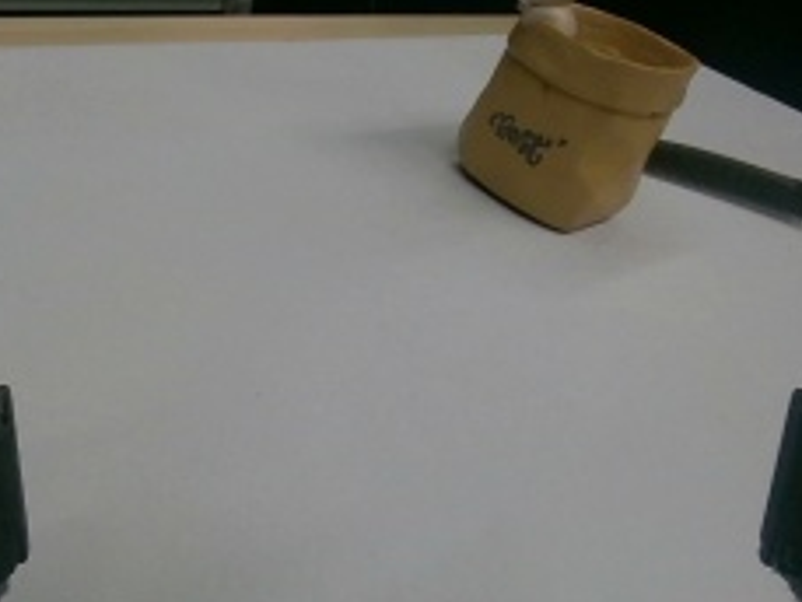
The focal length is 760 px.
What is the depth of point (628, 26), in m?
0.346
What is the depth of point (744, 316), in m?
0.328
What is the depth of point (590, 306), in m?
0.304
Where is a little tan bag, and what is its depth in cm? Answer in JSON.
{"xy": [579, 96], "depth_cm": 30.8}
